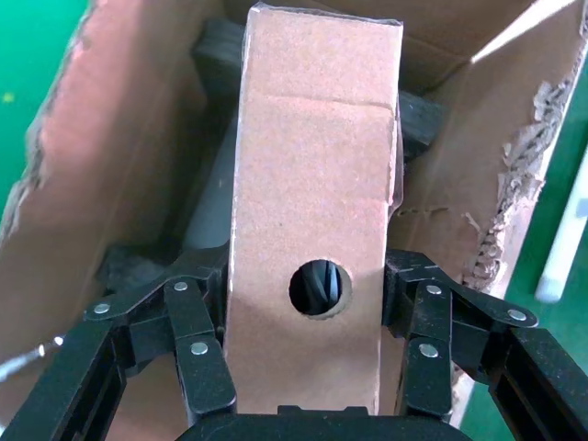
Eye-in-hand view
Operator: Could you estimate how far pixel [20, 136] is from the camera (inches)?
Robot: Somewhere near 19.4in.
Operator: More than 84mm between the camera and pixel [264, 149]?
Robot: yes
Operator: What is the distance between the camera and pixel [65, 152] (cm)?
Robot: 28.7cm from the camera.
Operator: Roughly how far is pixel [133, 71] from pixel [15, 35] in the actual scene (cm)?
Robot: ~28.5cm
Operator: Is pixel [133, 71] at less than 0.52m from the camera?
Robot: yes
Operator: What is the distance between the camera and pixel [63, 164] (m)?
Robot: I'd say 0.290m.
